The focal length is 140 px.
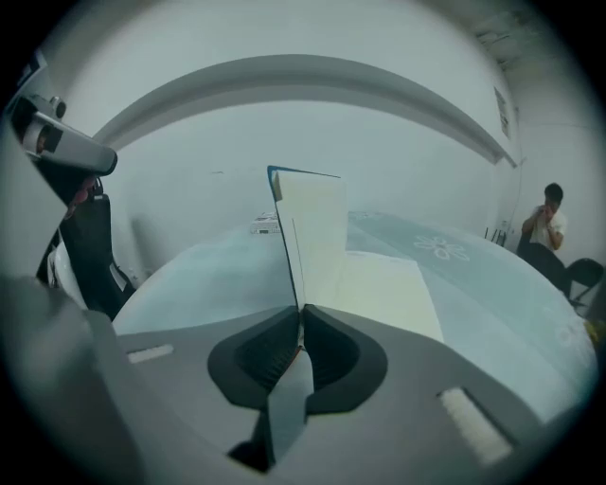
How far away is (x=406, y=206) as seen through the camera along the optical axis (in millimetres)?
792

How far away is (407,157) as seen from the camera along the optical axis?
0.687 m

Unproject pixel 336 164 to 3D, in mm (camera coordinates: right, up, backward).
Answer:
(171, 388, -682)

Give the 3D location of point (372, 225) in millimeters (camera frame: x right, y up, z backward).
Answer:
(250, 48, -488)

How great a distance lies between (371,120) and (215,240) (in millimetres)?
945

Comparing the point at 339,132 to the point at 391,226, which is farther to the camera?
the point at 339,132

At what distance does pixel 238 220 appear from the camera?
733mm

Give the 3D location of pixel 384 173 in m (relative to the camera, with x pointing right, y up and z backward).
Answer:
(0.466, 0.375, -0.715)

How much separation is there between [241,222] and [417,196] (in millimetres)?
1096

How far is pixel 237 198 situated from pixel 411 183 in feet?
3.400

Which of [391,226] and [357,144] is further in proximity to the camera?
[357,144]

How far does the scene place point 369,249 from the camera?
323 millimetres

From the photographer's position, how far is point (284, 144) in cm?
62.8

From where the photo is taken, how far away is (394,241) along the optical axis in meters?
0.354

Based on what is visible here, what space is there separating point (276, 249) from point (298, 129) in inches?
24.83

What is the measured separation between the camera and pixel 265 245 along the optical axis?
36.6 centimetres

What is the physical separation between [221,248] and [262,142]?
0.566 metres

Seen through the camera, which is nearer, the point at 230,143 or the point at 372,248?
the point at 372,248

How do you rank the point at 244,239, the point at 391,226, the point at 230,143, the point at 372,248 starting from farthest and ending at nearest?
the point at 230,143, the point at 391,226, the point at 244,239, the point at 372,248

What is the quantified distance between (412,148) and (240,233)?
1055 mm

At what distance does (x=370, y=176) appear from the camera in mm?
715

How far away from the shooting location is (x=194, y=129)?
1.771 feet

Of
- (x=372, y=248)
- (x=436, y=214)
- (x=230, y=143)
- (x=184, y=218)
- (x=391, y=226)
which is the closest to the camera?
(x=372, y=248)
